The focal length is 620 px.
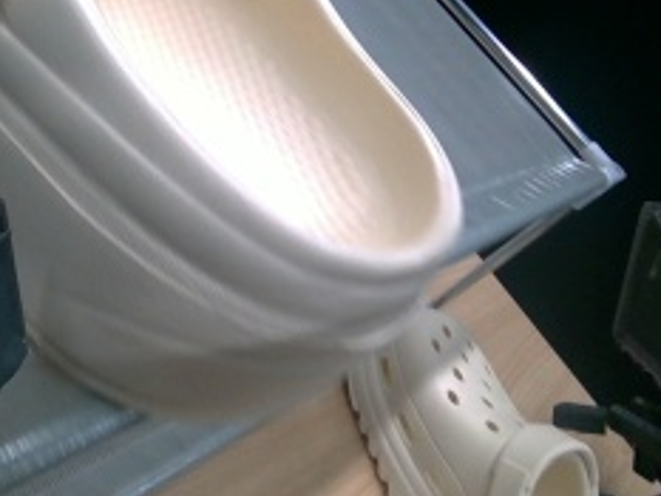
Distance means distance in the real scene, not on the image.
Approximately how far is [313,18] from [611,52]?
570 millimetres

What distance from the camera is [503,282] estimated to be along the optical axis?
72.6 centimetres

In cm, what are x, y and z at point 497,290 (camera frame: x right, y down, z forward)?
(16.4, 4.2, 62.7)

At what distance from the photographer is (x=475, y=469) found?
0.36 meters

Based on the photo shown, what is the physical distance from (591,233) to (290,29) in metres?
0.60

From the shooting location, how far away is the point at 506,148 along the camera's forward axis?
1.153ft

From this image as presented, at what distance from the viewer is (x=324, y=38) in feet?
0.51

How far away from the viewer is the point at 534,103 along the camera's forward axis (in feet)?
1.30

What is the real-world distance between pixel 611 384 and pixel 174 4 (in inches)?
25.14

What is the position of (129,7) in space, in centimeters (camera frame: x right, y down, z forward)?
(-5.8, -6.9, 16.9)

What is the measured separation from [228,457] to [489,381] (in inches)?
7.01

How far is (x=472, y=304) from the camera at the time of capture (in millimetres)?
585

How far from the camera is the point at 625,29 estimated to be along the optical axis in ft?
2.02

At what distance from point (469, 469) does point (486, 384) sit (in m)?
0.07

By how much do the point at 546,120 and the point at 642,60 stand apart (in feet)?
0.98

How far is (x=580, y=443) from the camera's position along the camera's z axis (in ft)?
1.18

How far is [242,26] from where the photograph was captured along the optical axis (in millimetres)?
165

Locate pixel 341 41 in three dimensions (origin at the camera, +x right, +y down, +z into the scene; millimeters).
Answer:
(3, -52, 152)
